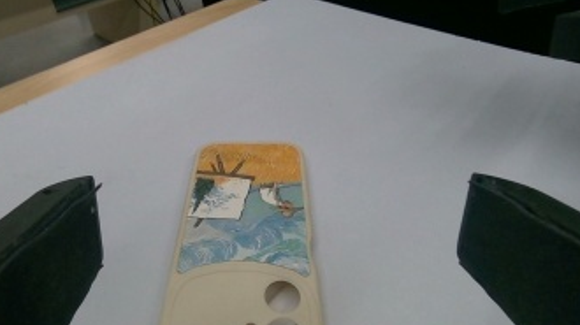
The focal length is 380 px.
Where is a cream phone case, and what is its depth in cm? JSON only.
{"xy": [241, 320], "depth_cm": 19.0}
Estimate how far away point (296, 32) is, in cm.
46.0
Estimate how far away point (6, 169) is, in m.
0.30
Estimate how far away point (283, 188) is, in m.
0.25
